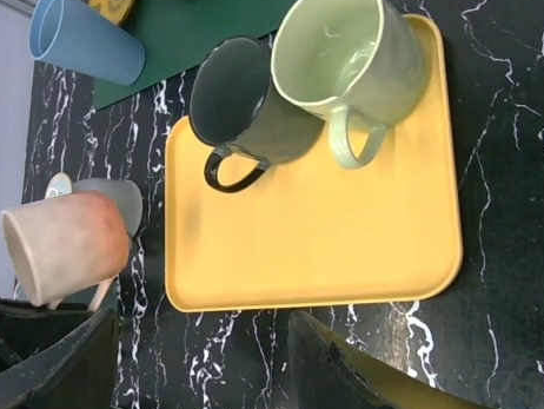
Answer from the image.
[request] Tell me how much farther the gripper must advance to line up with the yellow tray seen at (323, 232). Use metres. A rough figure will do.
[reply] 0.19
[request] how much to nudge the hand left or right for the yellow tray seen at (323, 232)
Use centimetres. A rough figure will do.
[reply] 10 right
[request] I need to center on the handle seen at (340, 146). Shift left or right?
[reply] right
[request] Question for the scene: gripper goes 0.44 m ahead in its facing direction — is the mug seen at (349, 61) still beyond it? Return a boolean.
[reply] False
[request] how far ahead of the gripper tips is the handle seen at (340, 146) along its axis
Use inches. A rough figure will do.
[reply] 7
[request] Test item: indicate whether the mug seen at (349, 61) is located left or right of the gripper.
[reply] right
